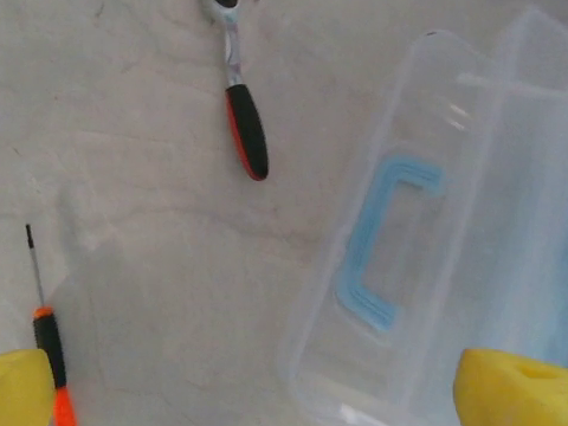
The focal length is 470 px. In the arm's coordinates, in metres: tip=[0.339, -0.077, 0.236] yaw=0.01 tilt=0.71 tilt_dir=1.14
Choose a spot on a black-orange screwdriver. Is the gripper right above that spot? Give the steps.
Black-orange screwdriver: at (65, 417)
Where the gripper would land: (135, 311)
Error right in the image ≈ -0.039 m
Error up in the image ≈ -0.058 m
Image right, in the arm's axes = (cos(yaw), sin(yaw)) = (cos(0.01), sin(0.01)) = (1.000, 0.010)
Image up, in the arm's axes = (-sin(yaw), cos(yaw)) = (-0.010, 1.000)
Move = error right × image right + error up × image up = -0.039 × (1.000, 0.010) + (-0.058) × (-0.010, 1.000) = (-0.038, -0.058) m
Target = tip + move = (0.339, -0.077) + (-0.038, -0.058) = (0.301, -0.135) m
Length of the move = √((-0.038)² + (-0.058)²) = 0.069 m
Lined up (within 0.02 m)? 0.069 ≥ 0.02, so no
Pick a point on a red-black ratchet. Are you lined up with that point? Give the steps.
Red-black ratchet: at (237, 79)
Where the gripper would land: (135, 311)
Error right in the image ≈ 0.063 m
Error up in the image ≈ 0.158 m
Image right, in the arm's axes = (cos(yaw), sin(yaw)) = (cos(0.01), sin(0.01)) = (1.000, 0.010)
Image up, in the arm's axes = (-sin(yaw), cos(yaw)) = (-0.010, 1.000)
Move = error right × image right + error up × image up = 0.063 × (1.000, 0.010) + 0.158 × (-0.010, 1.000) = (0.061, 0.159) m
Target = tip + move = (0.339, -0.077) + (0.061, 0.159) = (0.400, 0.082) m
Length of the move = √(0.061² + 0.159²) = 0.170 m
Lined up (within 0.02 m)? 0.170 ≥ 0.02, so no
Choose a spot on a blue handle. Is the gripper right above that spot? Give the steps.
Blue handle: at (365, 233)
Where the gripper would land: (135, 311)
Error right in the image ≈ 0.164 m
Error up in the image ≈ 0.052 m
Image right, in the arm's axes = (cos(yaw), sin(yaw)) = (cos(0.01), sin(0.01)) = (1.000, 0.010)
Image up, in the arm's axes = (-sin(yaw), cos(yaw)) = (-0.010, 1.000)
Move = error right × image right + error up × image up = 0.164 × (1.000, 0.010) + 0.052 × (-0.010, 1.000) = (0.163, 0.054) m
Target = tip + move = (0.339, -0.077) + (0.163, 0.054) = (0.502, -0.023) m
Length of the move = √(0.163² + 0.054²) = 0.172 m
Lined up (within 0.02 m)? 0.172 ≥ 0.02, so no
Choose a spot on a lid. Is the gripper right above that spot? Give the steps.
Lid: at (434, 257)
Where the gripper would land: (135, 311)
Error right in the image ≈ 0.226 m
Error up in the image ≈ 0.036 m
Image right, in the arm's axes = (cos(yaw), sin(yaw)) = (cos(0.01), sin(0.01)) = (1.000, 0.010)
Image up, in the arm's axes = (-sin(yaw), cos(yaw)) = (-0.010, 1.000)
Move = error right × image right + error up × image up = 0.226 × (1.000, 0.010) + 0.036 × (-0.010, 1.000) = (0.226, 0.038) m
Target = tip + move = (0.339, -0.077) + (0.226, 0.038) = (0.565, -0.039) m
Length of the move = √(0.226² + 0.038²) = 0.229 m
Lined up (within 0.02 m)? 0.229 ≥ 0.02, so no
